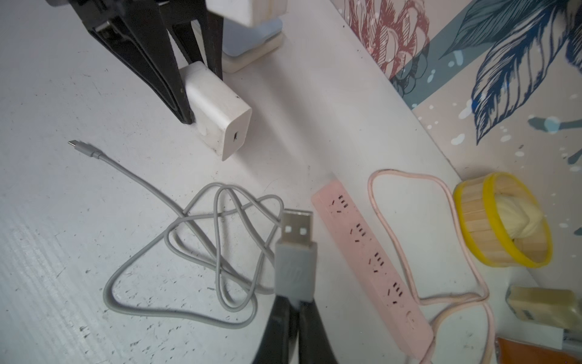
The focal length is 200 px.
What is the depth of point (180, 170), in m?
0.24
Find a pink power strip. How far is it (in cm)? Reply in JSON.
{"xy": [385, 287], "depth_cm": 25.9}
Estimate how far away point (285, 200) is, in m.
0.28
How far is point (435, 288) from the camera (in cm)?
32.5
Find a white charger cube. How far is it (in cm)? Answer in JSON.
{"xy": [221, 110], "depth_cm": 15.3}
